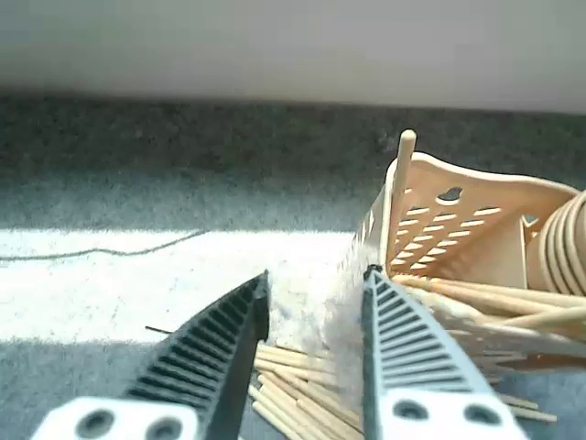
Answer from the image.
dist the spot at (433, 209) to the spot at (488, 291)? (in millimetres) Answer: My estimate is 51 mm.
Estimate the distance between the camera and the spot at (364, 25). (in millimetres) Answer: That's 316 mm.
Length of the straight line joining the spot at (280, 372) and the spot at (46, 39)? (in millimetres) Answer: My estimate is 304 mm.
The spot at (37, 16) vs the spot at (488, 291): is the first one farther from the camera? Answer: Yes.
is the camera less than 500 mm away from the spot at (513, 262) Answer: Yes.
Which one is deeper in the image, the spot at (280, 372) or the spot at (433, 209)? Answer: the spot at (280, 372)
